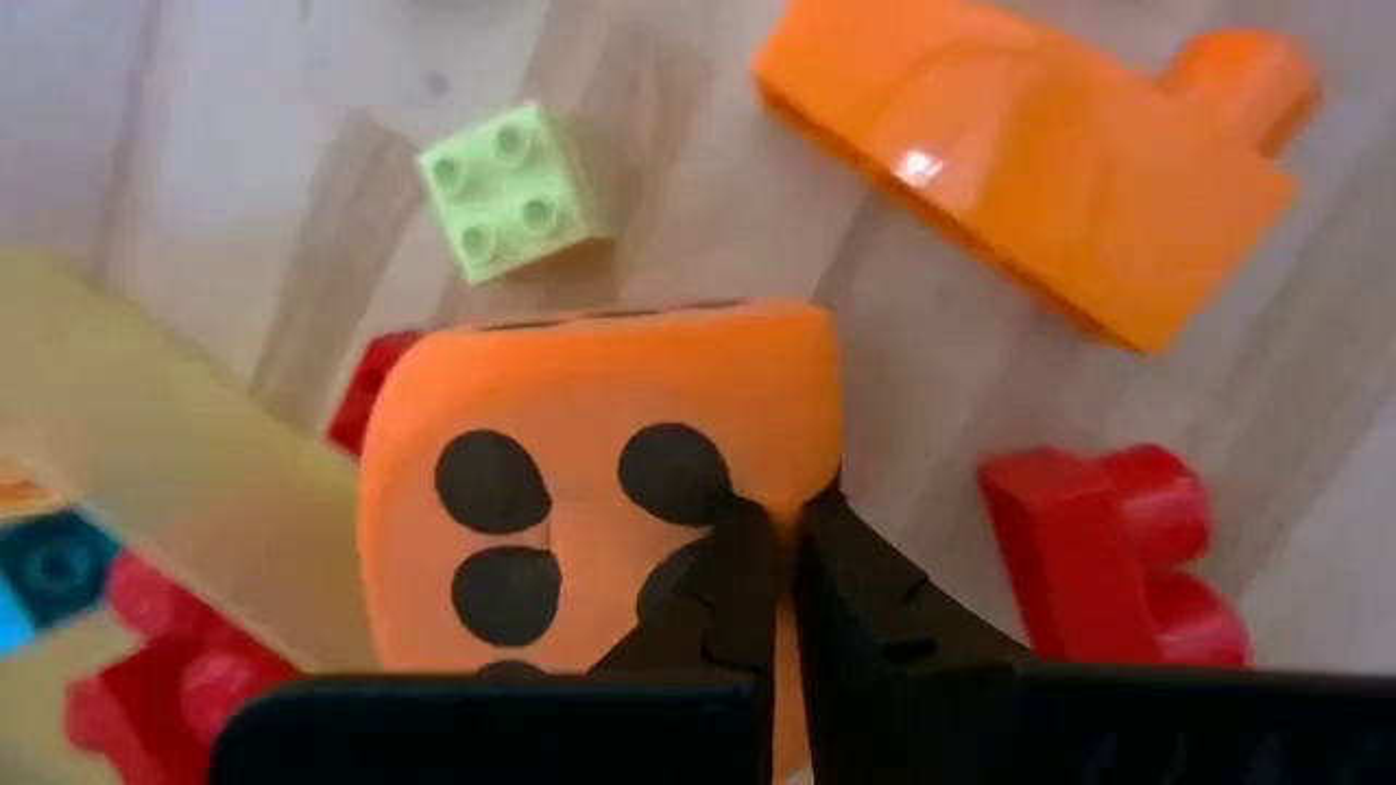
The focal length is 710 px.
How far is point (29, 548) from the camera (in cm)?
19.2
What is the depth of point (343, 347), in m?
0.192
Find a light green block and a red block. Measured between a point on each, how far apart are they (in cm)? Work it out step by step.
Light green block: pixel (507, 195), depth ≈ 15.4 cm
Red block: pixel (1102, 544), depth ≈ 13.7 cm
Difference in the image plane ≈ 14.1 cm
Depth difference = 15.4 - 13.7 = 1.7 cm
Distance = √(difference in the image plane² + depth difference²) = √(14.1² + 1.7²) = 14.2 cm
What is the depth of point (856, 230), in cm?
16.1
